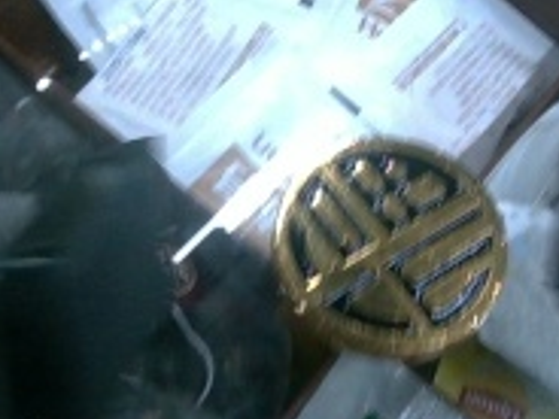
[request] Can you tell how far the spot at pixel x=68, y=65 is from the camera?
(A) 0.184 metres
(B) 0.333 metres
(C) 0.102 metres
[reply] A
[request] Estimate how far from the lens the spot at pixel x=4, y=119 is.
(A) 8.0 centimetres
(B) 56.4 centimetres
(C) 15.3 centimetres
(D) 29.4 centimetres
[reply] C
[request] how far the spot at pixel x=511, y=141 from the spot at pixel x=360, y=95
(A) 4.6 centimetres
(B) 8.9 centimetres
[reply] A
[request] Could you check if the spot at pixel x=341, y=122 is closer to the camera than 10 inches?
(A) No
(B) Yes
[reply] B
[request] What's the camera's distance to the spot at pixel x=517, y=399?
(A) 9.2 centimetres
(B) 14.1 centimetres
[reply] B
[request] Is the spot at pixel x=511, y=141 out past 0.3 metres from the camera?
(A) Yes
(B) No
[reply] B
